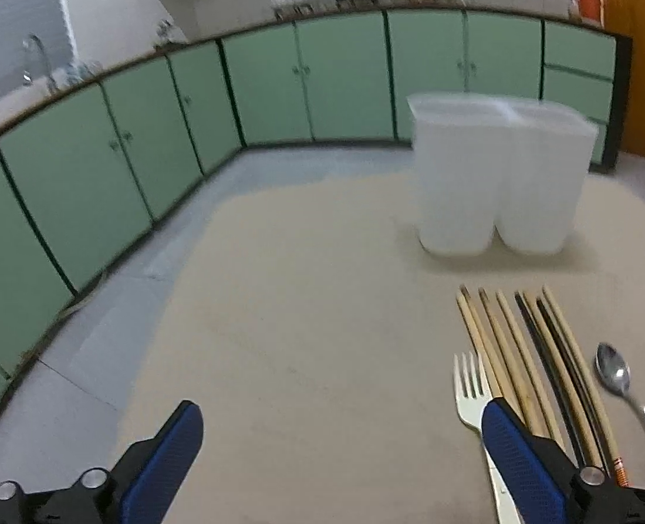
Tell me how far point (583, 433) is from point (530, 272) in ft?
0.489

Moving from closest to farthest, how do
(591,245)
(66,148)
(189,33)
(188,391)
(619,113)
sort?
(188,391) < (591,245) < (66,148) < (619,113) < (189,33)

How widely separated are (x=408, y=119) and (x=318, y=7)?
0.961 meters

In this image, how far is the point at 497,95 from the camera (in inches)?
56.58

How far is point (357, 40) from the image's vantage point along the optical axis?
1514 millimetres

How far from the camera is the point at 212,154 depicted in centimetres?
184.4

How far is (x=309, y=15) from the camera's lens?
1.500 meters

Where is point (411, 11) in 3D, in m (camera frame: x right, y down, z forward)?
(0.384, -1.170, 1.330)

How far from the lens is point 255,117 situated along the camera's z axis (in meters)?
1.977

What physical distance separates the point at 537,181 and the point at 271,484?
289 mm

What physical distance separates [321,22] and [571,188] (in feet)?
5.608

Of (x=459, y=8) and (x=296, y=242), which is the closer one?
(x=296, y=242)

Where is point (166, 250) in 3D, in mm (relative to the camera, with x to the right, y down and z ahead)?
(-633, -58, 1373)

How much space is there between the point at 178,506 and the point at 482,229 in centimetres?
30.4

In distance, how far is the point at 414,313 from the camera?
254 mm

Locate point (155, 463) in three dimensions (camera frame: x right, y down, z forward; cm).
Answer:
(-4.4, 5.0, 7.5)

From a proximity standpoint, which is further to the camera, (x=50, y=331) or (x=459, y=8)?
(x=459, y=8)

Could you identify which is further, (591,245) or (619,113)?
(619,113)

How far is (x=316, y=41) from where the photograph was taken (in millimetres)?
1582

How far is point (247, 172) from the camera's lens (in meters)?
1.871

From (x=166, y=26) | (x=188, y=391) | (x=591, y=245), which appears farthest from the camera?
(x=166, y=26)

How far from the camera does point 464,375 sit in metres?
0.206
